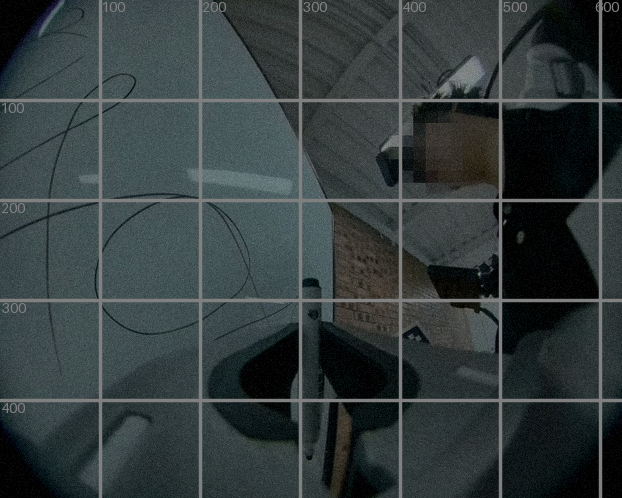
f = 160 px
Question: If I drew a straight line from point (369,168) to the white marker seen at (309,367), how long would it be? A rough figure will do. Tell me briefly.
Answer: About 75 inches.

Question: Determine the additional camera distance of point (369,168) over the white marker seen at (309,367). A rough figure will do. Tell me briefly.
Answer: Roughly 58 inches farther from the camera.

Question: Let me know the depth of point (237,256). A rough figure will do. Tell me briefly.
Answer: Depth: 6 inches.

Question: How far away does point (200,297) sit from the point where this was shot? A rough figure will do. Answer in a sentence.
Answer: It's 4 inches away.

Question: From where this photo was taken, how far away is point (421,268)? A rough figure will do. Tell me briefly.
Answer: 88 inches, roughly.

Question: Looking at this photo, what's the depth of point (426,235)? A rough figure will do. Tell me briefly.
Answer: Maybe 85 inches.

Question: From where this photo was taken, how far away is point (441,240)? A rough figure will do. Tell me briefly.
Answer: About 86 inches from the camera.

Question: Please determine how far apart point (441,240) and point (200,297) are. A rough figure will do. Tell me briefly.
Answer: Around 122 inches.

